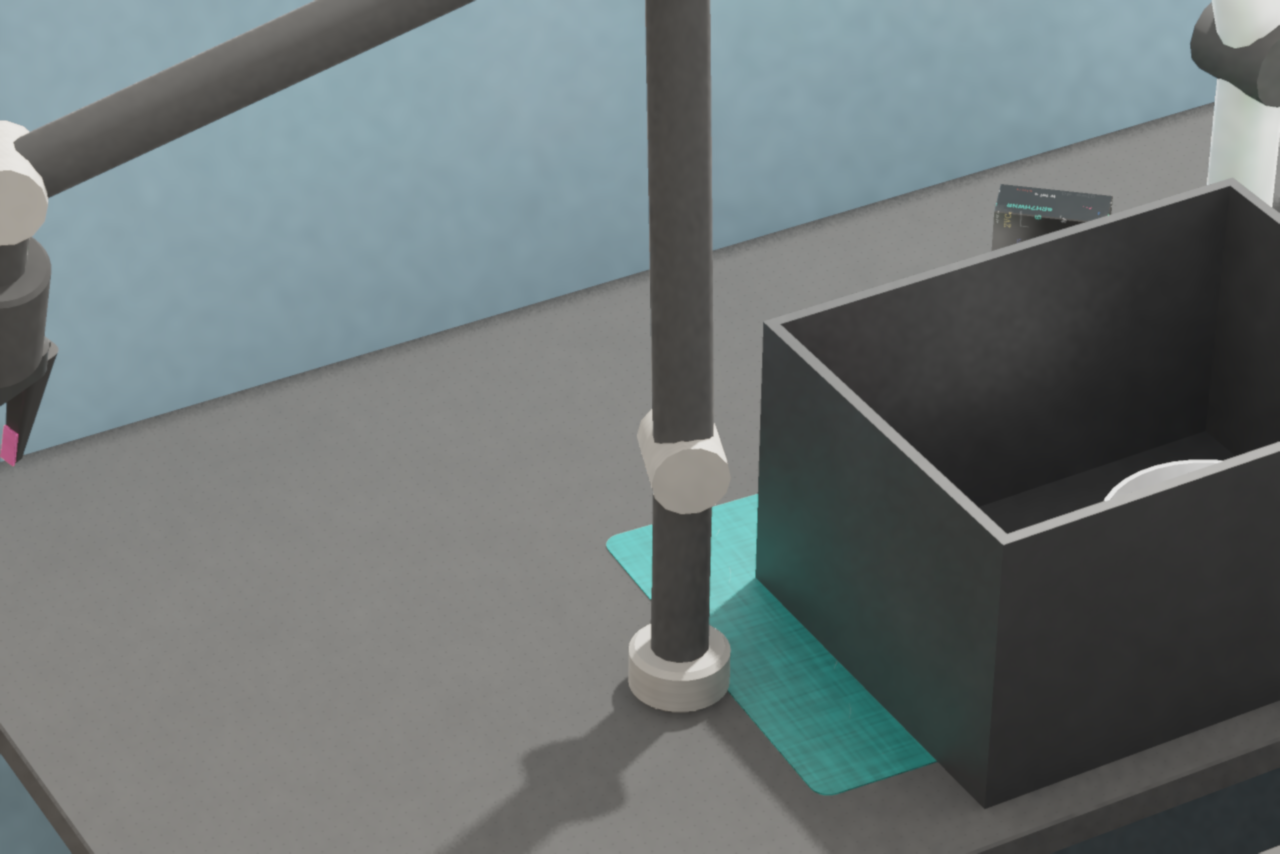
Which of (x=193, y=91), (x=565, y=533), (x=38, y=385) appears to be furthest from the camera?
(x=565, y=533)

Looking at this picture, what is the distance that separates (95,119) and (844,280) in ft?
3.224

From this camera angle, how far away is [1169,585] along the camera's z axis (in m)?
2.966

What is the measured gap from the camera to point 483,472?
3308 millimetres

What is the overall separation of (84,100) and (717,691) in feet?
2.053

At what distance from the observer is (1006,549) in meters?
2.866

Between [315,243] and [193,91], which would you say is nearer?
[193,91]

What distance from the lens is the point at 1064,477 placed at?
330.2 centimetres

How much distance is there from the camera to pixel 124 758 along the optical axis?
3.024 meters

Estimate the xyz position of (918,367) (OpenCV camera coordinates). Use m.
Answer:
(0.198, -0.042, 3.165)

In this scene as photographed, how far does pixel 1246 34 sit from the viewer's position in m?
3.433

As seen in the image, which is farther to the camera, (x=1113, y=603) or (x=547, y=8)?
(x=547, y=8)

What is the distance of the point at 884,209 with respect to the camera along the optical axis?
11.881 ft

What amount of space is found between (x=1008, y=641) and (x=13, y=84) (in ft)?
2.690

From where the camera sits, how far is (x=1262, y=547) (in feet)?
9.827

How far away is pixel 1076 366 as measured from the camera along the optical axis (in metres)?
3.247

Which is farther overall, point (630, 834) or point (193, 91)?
point (630, 834)

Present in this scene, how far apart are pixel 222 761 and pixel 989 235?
2.914 feet

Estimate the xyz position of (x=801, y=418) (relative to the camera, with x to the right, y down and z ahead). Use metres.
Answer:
(0.111, -0.006, 3.066)

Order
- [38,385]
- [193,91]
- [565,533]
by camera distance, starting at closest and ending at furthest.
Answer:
1. [193,91]
2. [38,385]
3. [565,533]

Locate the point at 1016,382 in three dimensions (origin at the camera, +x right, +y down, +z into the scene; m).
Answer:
(0.273, -0.032, 3.224)

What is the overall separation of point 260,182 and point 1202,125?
87.5cm

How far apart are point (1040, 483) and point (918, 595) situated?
1.092ft
